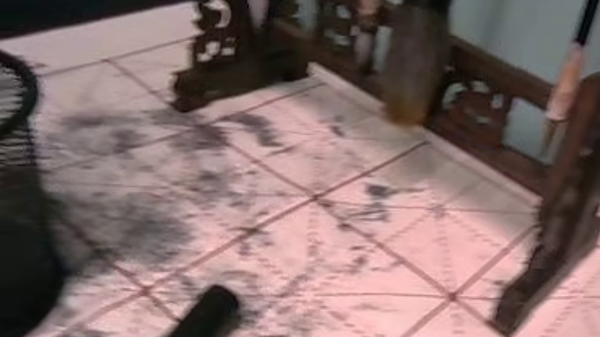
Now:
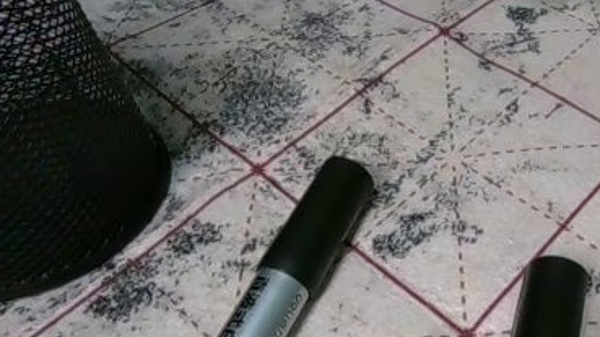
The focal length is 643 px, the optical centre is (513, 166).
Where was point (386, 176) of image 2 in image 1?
[250, 305]
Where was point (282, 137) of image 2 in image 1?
[168, 267]
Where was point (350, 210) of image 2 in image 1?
[219, 329]
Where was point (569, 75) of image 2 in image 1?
[408, 241]
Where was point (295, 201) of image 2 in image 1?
[173, 318]
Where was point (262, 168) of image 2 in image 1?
[149, 290]
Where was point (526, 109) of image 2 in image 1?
[370, 264]
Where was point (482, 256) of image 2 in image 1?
out of view
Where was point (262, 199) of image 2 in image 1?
[143, 314]
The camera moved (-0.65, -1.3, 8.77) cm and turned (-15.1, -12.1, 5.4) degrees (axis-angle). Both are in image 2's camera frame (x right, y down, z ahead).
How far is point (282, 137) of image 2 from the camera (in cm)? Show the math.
Match in image 1: (168, 267)
Lens distortion: small
Without the rotation = (168, 267) rotated by (15.1, 12.1, -5.4) degrees = (332, 118)
Shift in x = 332 - 282 = 50 px
Pixels from centre = 332 - 513 = -181 px
Depth = (focal length · move right - pixels from centre · move ahead) / shift = (643 · (-0.65) - (-181) · 8.77) / 50 = (-417.95 - (-1587.37)) / 50 = 1169.42 / 50 = 23.4 cm
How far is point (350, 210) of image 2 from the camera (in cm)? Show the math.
Match in image 1: (219, 329)
Lens distortion: small
Without the rotation = (219, 329) rotated by (15.1, 12.1, -5.4) degrees = (385, 169)
Shift in y = 169 - 210 = -41 px
Pixels from centre = 169 - 166 = 3 px
Depth = (focal length · move down - pixels from centre · move ahead) / shift = (643 · (-1.3) - 3 · 8.77) / (-41) = (-835.9 - 26.31) / (-41) = -862.21 / (-41) = 21.0 cm
